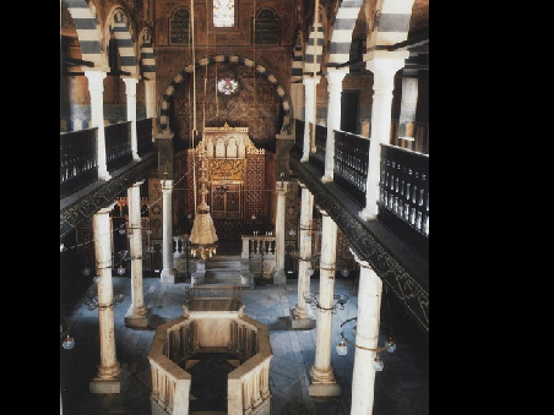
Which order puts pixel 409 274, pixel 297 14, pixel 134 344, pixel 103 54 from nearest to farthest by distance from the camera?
1. pixel 409 274
2. pixel 103 54
3. pixel 134 344
4. pixel 297 14

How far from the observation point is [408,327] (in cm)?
1302

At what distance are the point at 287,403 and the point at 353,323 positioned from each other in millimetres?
4153

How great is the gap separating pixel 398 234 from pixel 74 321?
32.7 feet

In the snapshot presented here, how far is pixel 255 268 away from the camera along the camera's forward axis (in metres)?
15.7

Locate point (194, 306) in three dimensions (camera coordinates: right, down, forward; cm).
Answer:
(-186, 224, 1136)

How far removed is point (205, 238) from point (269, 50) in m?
9.27

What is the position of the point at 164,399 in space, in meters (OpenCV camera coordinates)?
(-1.95, 3.35, 8.73)

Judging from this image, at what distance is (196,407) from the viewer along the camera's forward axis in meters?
9.28

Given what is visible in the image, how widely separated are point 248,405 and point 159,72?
9.73 metres

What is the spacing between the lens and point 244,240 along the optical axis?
1541 cm

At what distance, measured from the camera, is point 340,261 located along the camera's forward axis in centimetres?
1633

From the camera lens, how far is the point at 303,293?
12551mm

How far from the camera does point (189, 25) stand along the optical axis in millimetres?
14333

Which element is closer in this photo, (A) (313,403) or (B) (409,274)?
(B) (409,274)

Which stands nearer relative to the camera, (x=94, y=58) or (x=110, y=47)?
(x=94, y=58)

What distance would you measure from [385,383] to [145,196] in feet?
32.2

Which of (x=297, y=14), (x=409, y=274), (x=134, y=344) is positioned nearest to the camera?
(x=409, y=274)

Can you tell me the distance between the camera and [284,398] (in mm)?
9673

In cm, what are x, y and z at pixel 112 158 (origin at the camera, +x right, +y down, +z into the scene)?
(-324, -96, 981)

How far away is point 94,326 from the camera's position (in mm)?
12476

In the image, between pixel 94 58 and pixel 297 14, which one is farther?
pixel 297 14

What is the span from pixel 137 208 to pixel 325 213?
532 centimetres
